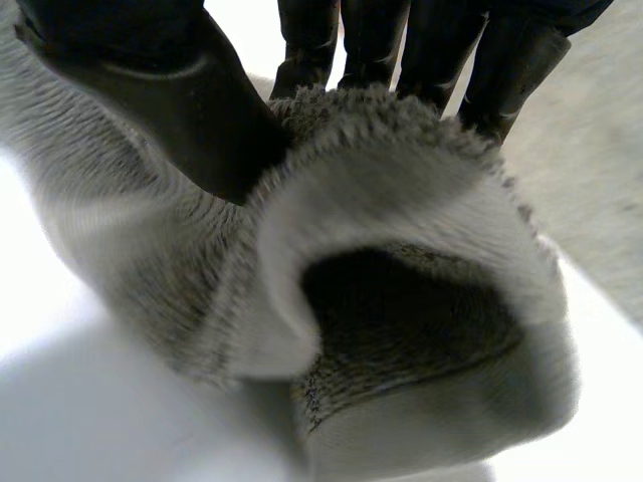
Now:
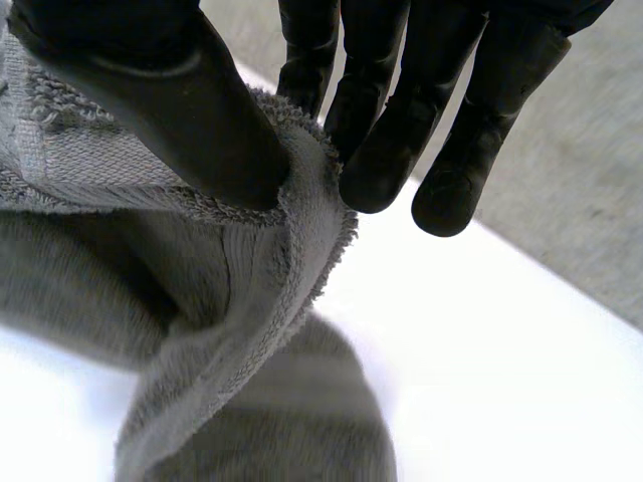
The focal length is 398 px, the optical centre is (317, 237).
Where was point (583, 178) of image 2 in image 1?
[625, 168]
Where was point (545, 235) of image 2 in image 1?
[569, 221]
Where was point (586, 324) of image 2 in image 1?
[596, 315]
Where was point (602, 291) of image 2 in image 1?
[612, 287]
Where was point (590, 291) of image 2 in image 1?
[600, 285]
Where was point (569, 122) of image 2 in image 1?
[628, 106]
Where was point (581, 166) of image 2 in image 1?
[627, 155]
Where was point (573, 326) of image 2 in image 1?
[585, 314]
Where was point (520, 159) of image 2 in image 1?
[565, 138]
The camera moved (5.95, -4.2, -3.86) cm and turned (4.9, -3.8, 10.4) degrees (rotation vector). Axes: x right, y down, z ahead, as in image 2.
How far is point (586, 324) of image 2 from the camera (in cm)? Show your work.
In image 1: (596, 315)
Lens distortion: small
Corrected for the turn = (596, 315) rotated by (-4.9, 3.8, -10.4) degrees = (656, 298)
Parallax in x = 656 - 586 = 70 px
Pixels from centre = 656 - 317 = 339 px
Depth = (focal length * move right - pixels from centre * move ahead) / parallax = (398 * 5.95 - 339 * (-3.86)) / 70 = (2368.1 - (-1308.54)) / 70 = 3676.64 / 70 = 52.5 cm
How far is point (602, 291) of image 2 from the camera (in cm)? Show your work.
In image 1: (612, 287)
Lens distortion: small
Corrected for the turn = (612, 287) rotated by (-4.9, 3.8, -10.4) degrees = (666, 265)
Parallax in x = 666 - 602 = 64 px
Pixels from centre = 666 - 317 = 349 px
Depth = (focal length * move right - pixels from centre * move ahead) / parallax = (398 * 5.95 - 349 * (-3.86)) / 64 = (2368.1 - (-1347.14)) / 64 = 3715.24 / 64 = 58.1 cm
